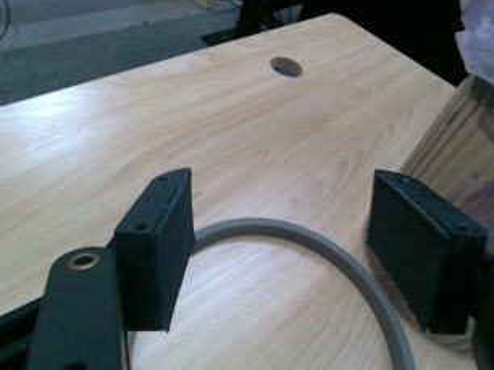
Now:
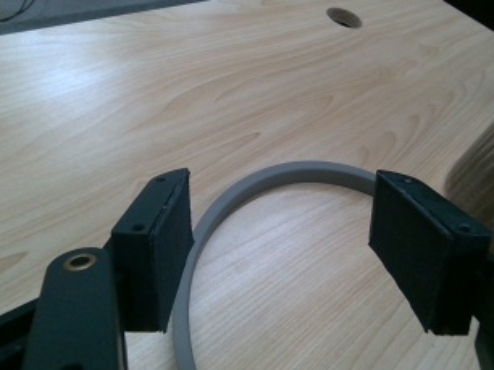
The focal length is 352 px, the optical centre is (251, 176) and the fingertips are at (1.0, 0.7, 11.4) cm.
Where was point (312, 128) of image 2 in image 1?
[248, 183]
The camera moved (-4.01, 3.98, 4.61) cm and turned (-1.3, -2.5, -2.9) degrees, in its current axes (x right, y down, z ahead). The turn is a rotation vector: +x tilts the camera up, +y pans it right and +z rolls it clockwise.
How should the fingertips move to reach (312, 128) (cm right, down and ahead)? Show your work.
Match in image 1: (248, 183)
Lens distortion: small
With the camera's turn undone = (248, 183) rotated by (1.3, 2.5, 2.9) degrees = (263, 175)
Disparity in x = 263 - 312 = -49 px
Pixels from centre = 263 - 251 = 12 px
Depth = (focal length * move right - pixels from centre * move ahead) / disparity = (352 * (-4.01) - 12 * 4.61) / (-49) = (-1411.52 - 55.32) / (-49) = -1466.84 / (-49) = 29.9 cm
Right of the camera = (x - centre x) * depth / focal length = (312 - 251) * 29.9 / 352 = 5.2 cm
Down from the camera = (y - centre y) * depth / focal length = (128 - 176) * 29.9 / 352 = -4.1 cm
Offset = (right, down, depth) - fingertips = (5.2, -4.1, 29.9) - (1.0, 0.7, 11.4) = (4.2, -4.8, 18.5) cm
Between the fingers? no
